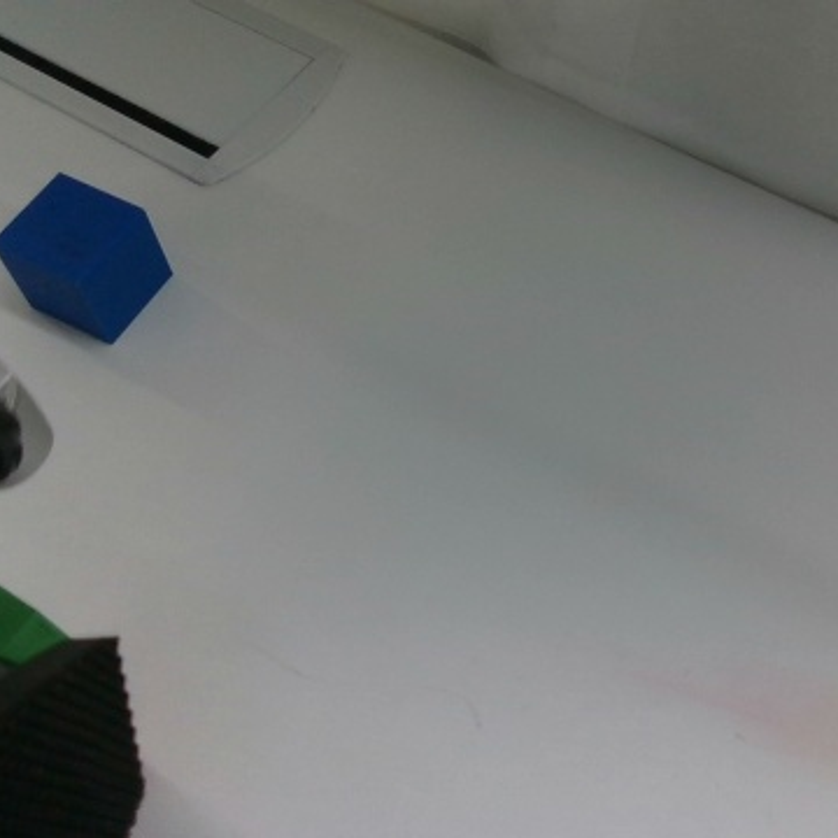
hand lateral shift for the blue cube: 0.219 meters left
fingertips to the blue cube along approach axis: 0.380 meters
